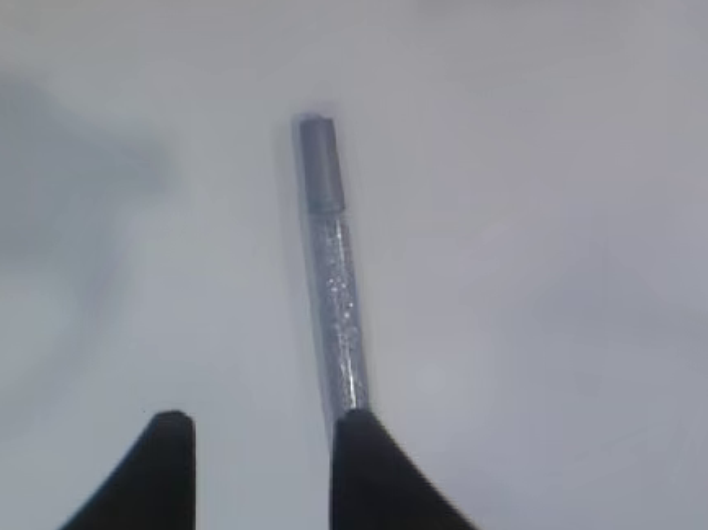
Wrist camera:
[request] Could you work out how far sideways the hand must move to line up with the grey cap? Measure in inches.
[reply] right 0.9
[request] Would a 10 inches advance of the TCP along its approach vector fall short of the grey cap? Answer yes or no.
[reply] No
